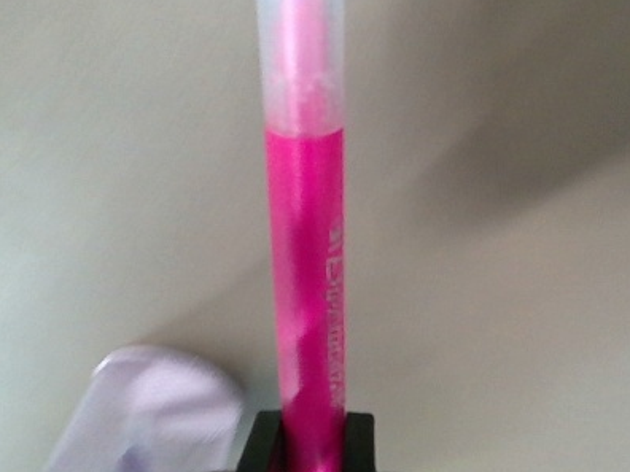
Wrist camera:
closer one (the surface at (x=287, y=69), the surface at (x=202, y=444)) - the surface at (x=287, y=69)
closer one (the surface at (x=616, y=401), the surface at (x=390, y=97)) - the surface at (x=390, y=97)
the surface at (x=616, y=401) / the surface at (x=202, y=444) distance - 19.4 cm
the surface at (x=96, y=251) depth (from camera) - 27.8 cm
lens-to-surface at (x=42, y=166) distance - 24.8 cm
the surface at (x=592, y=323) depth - 24.2 cm
